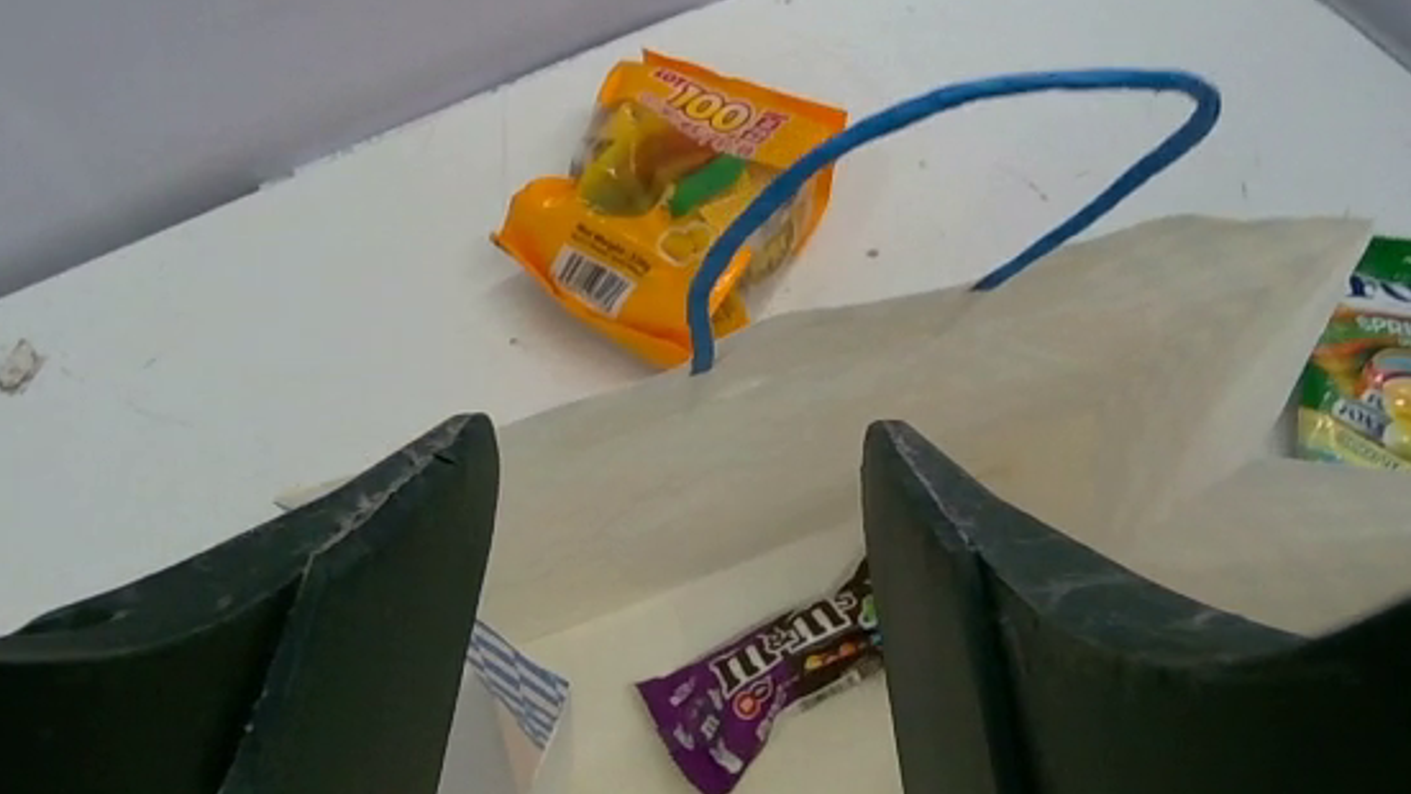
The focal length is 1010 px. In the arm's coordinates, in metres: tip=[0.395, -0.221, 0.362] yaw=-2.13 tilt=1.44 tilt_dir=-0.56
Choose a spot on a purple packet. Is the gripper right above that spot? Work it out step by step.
Purple packet: pixel (715, 708)
Where the gripper would land: (678, 774)
Gap right in the image ≈ 0.015 m
Gap up in the image ≈ 0.026 m
Image right, in the arm's axes = (cos(yaw), sin(yaw)) = (cos(-2.13), sin(-2.13)) = (-0.531, -0.848)
Image up, in the arm's axes = (-sin(yaw), cos(yaw)) = (0.848, -0.531)
Move = gap right · image right + gap up · image up = 0.015 · (-0.531, -0.848) + 0.026 · (0.848, -0.531) = (0.014, -0.027) m
New position = tip + move = (0.395, -0.221) + (0.014, -0.027) = (0.409, -0.248) m
Distance to move = √(0.014² + (-0.027)²) = 0.030 m
Lined up (within 0.02 m)? 0.030 ≥ 0.02, so no
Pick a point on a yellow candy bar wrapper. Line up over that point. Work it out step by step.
Yellow candy bar wrapper: pixel (687, 139)
Where the gripper would land: (678, 774)
Gap right in the image ≈ -0.002 m
Gap up in the image ≈ 0.296 m
Image right, in the arm's axes = (cos(yaw), sin(yaw)) = (cos(-2.13), sin(-2.13)) = (-0.531, -0.848)
Image up, in the arm's axes = (-sin(yaw), cos(yaw)) = (0.848, -0.531)
Move = gap right · image right + gap up · image up = -0.002 · (-0.531, -0.848) + 0.296 · (0.848, -0.531) = (0.252, -0.155) m
New position = tip + move = (0.395, -0.221) + (0.252, -0.155) = (0.647, -0.376) m
Distance to move = √(0.252² + (-0.155)²) = 0.296 m
Already lined up (within 0.02 m)? 0.296 ≥ 0.02, so no
